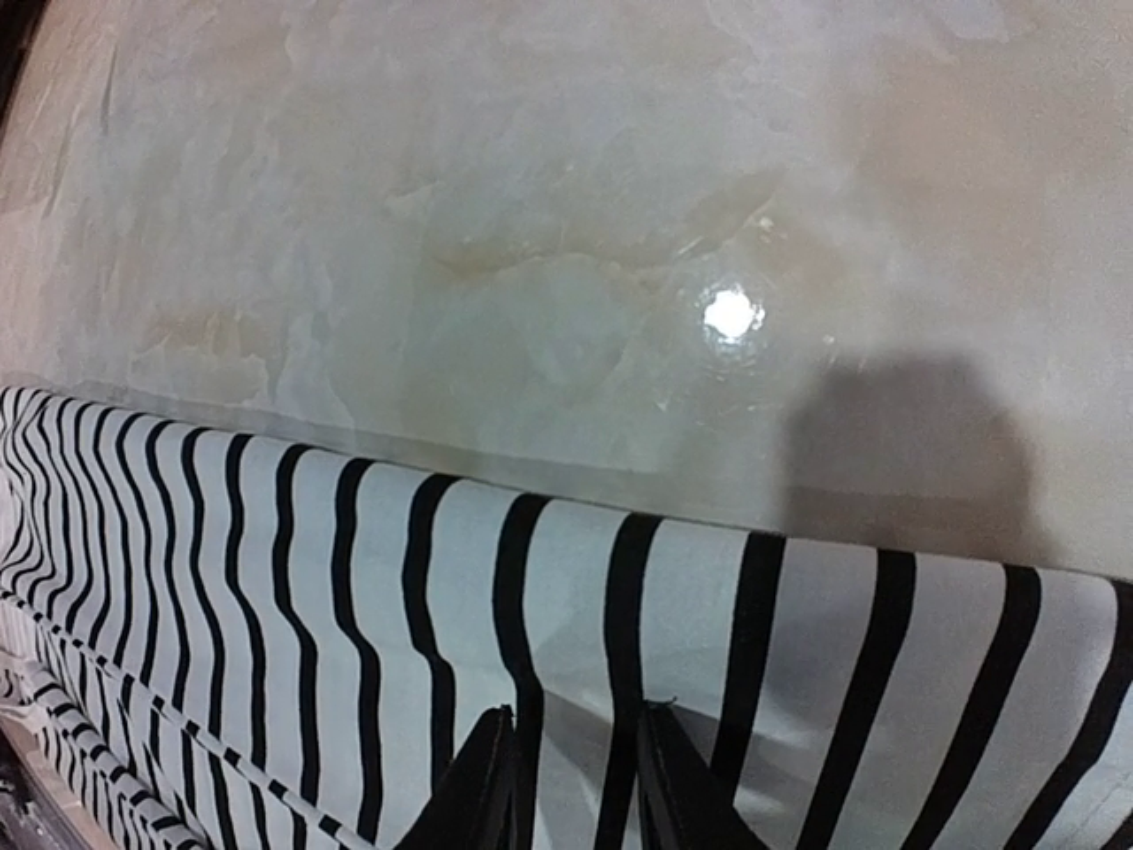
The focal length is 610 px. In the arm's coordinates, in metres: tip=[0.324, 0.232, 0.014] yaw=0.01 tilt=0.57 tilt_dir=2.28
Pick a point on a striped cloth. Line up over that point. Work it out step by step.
Striped cloth: pixel (277, 627)
Spot straight below the gripper: (582, 727)
Gap right in the image ≈ -0.078 m
Gap up in the image ≈ 0.005 m
Image right, in the arm's axes = (cos(yaw), sin(yaw)) = (cos(0.01), sin(0.01)) = (1.000, 0.010)
Image up, in the arm's axes = (-sin(yaw), cos(yaw)) = (-0.010, 1.000)
Move = gap right × image right + gap up × image up = -0.078 × (1.000, 0.010) + 0.005 × (-0.010, 1.000) = (-0.078, 0.004) m
Target = tip + move = (0.324, 0.232) + (-0.078, 0.004) = (0.246, 0.236) m
Length of the move = √((-0.078)² + 0.004²) = 0.078 m
Lined up before the move (within 0.02 m)? 0.078 ≥ 0.02, so no
